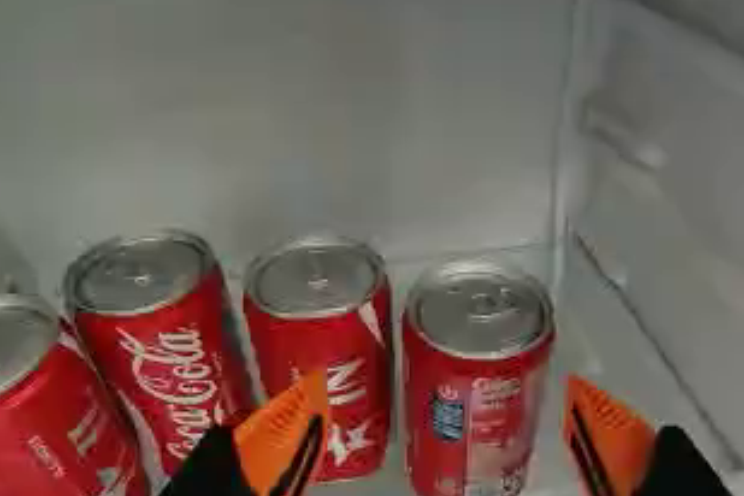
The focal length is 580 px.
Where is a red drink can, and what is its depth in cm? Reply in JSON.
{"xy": [480, 398], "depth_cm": 20.2}
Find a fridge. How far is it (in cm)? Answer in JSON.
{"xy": [232, 85], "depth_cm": 34.1}
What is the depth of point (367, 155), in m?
0.38
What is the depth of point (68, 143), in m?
0.34
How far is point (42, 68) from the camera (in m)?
0.32
